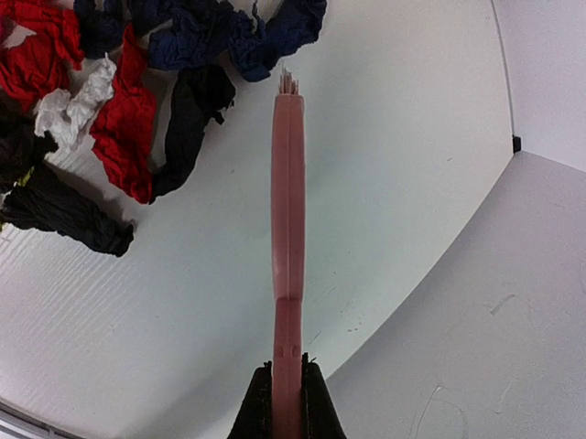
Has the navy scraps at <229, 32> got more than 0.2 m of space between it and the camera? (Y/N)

N

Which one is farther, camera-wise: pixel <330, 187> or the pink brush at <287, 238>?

Pixel <330, 187>

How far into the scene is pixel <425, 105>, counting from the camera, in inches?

Around 11.2 in

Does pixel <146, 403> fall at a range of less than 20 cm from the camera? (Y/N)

N

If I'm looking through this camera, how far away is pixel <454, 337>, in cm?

Around 35.8 cm

